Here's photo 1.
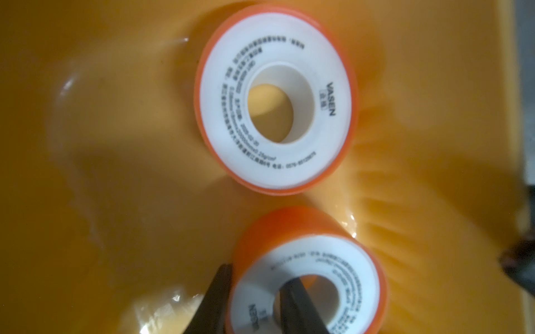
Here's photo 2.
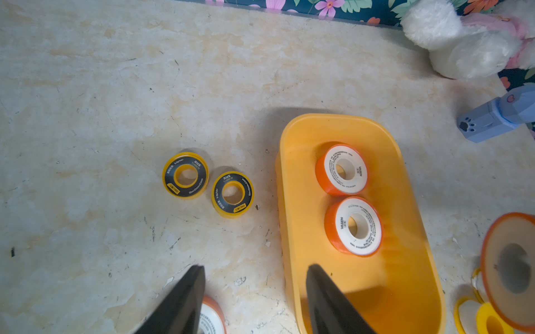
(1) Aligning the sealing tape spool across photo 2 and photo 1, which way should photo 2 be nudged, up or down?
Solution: up
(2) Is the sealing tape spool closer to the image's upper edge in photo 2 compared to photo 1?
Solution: no
